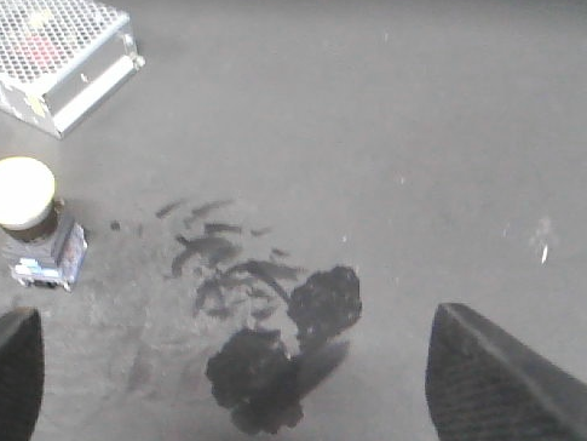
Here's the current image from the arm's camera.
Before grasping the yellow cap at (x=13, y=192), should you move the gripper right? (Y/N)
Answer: N
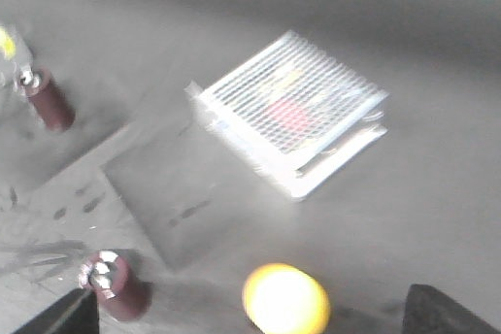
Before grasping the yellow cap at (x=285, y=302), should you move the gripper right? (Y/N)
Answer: Y
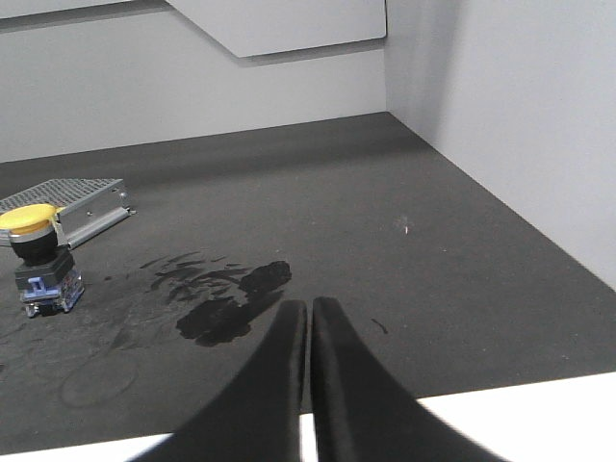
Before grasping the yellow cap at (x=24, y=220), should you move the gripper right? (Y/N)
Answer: N
